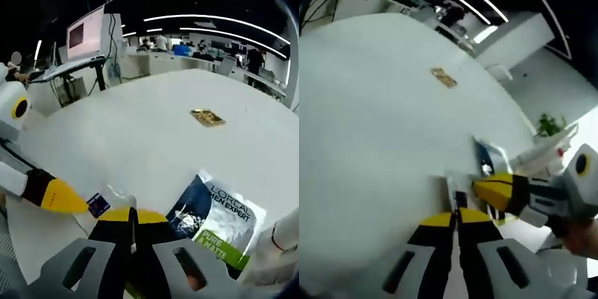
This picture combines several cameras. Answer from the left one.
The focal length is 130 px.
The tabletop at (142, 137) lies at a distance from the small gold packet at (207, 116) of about 0.160 metres.
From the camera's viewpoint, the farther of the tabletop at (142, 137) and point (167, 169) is the tabletop at (142, 137).
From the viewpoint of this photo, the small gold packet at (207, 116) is 0.273 metres away.
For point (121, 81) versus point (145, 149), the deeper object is point (121, 81).
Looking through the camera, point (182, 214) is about 0.122 metres away.
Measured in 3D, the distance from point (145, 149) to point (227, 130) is 0.177 metres.
